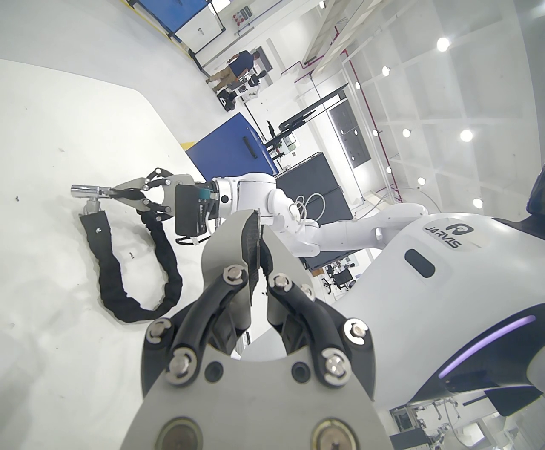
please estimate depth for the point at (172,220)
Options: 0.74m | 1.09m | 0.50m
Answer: 0.50m
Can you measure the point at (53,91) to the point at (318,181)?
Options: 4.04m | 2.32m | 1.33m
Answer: 4.04m
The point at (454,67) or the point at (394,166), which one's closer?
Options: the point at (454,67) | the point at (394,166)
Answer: the point at (454,67)
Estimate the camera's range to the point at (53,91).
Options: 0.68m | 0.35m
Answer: 0.35m
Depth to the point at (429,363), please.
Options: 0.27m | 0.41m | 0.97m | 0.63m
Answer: 0.27m
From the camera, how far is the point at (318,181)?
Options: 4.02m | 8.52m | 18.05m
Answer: 4.02m
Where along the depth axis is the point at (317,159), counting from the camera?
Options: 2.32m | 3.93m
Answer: 3.93m
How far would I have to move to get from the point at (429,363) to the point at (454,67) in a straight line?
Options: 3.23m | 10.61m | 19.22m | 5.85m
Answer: 5.85m
